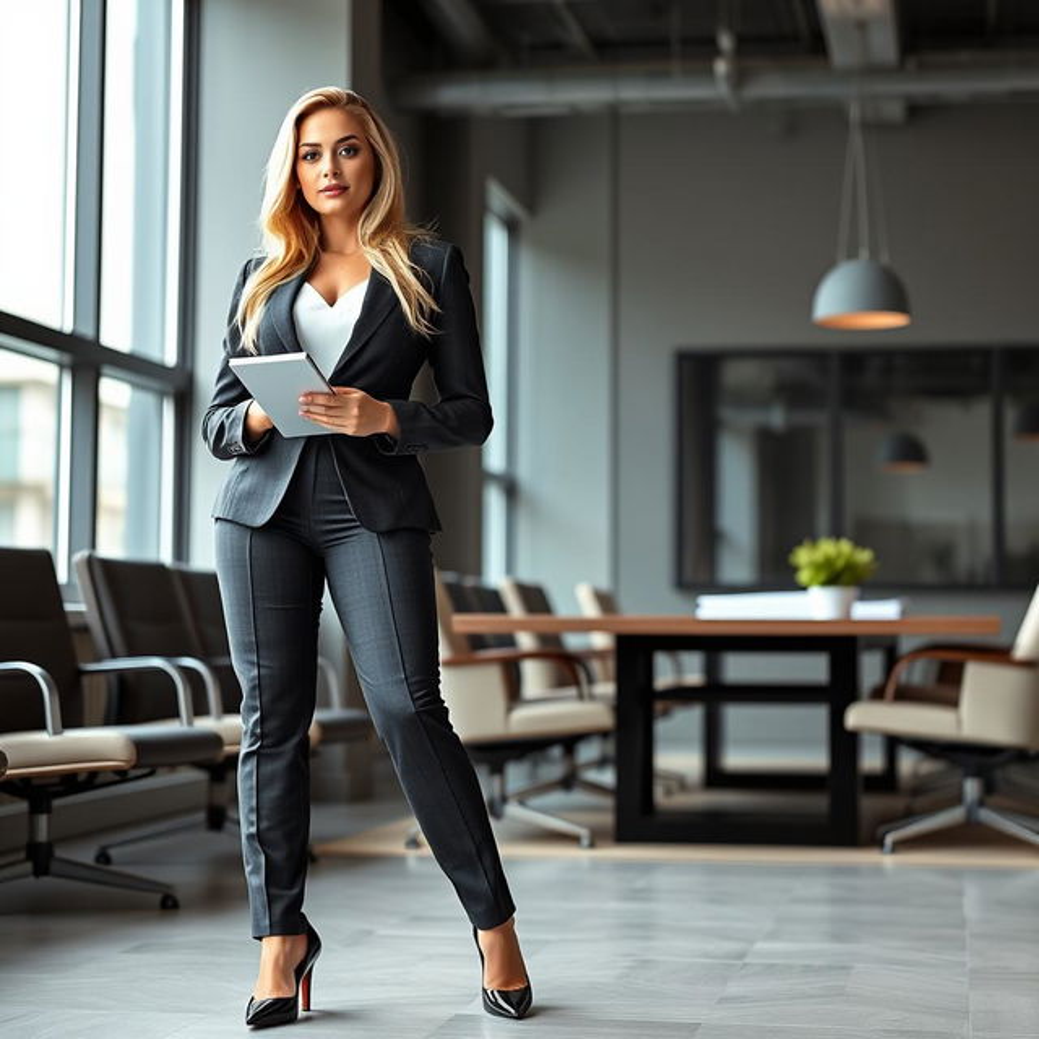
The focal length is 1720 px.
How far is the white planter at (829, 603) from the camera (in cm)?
575.0
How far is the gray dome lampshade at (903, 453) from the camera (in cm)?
1052.3
